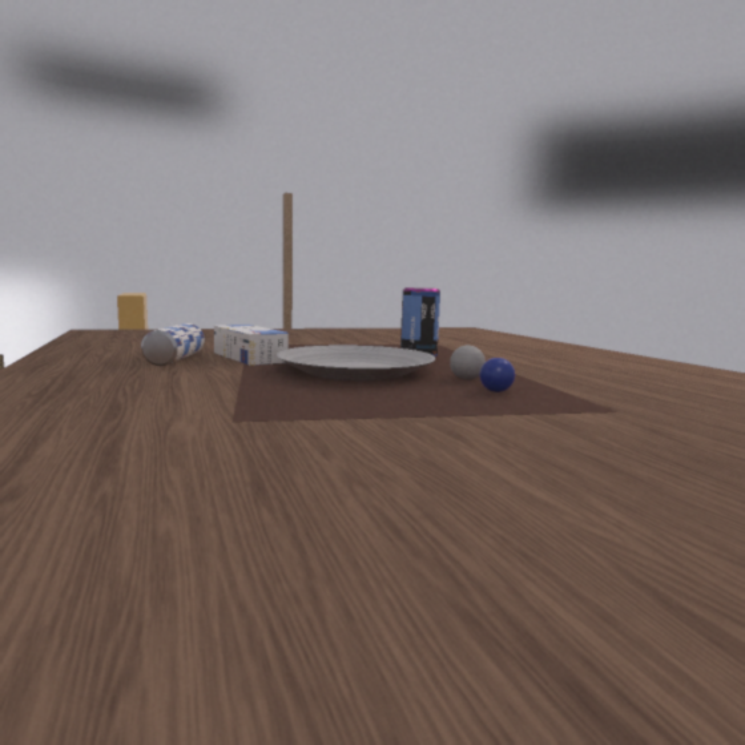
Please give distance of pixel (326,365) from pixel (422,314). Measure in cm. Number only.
19.8
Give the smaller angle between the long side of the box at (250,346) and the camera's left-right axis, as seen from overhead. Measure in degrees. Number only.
54
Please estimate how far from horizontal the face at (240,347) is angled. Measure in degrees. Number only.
90
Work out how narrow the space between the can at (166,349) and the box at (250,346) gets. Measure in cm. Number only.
2.1
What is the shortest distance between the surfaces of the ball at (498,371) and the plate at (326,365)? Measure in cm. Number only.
7.8
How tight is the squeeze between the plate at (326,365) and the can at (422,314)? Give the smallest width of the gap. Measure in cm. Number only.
5.4
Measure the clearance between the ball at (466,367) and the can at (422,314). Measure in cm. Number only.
15.8
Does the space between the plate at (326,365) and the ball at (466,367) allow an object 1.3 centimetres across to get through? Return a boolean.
True
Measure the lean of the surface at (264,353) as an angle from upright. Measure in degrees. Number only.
0
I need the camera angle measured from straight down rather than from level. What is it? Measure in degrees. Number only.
80
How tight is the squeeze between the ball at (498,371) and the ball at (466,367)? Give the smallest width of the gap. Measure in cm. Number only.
3.7
